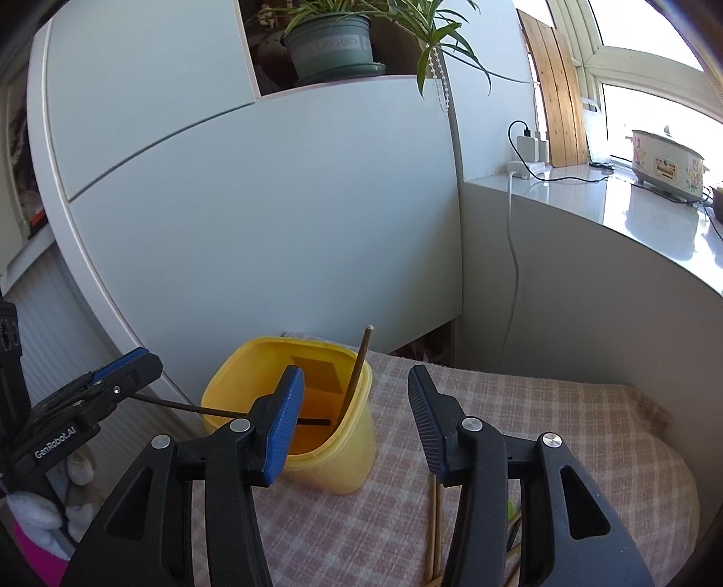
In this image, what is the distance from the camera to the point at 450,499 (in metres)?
0.220

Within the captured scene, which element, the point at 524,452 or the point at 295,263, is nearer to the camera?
the point at 524,452

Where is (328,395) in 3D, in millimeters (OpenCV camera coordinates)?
(-31, 105, 293)

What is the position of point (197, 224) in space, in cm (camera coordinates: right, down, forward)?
(-21.7, -10.3, 32.5)

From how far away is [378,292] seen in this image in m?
0.510

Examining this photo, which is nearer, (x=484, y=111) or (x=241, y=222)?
(x=241, y=222)

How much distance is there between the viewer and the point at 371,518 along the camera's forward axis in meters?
0.220

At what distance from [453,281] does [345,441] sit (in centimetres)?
48.2

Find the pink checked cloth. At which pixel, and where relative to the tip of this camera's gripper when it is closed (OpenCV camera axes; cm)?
(565,420), offset (25.3, 11.1, 11.7)

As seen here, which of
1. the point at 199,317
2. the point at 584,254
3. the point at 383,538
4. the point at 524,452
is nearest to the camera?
the point at 524,452

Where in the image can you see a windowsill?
(633, 217)

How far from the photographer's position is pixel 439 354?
2.438 ft

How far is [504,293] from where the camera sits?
1.546 ft

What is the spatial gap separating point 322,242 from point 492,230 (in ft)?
0.966

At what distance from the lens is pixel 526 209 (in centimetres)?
35.5

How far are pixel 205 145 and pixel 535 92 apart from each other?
689 millimetres

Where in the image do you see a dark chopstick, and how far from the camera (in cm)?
[194, 409], 19.2 cm

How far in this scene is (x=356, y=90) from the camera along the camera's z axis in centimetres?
32.2

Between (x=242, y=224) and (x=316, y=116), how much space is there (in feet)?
0.600

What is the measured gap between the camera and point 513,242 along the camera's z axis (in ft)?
1.328
